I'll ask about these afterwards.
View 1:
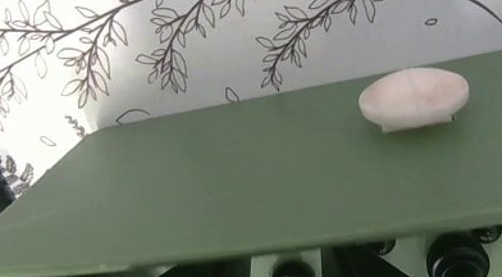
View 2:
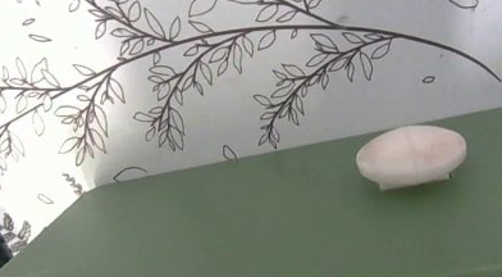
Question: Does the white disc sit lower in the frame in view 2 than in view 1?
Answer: yes

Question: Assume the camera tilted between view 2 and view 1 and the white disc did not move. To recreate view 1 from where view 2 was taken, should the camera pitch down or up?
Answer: down

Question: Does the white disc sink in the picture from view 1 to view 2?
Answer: yes

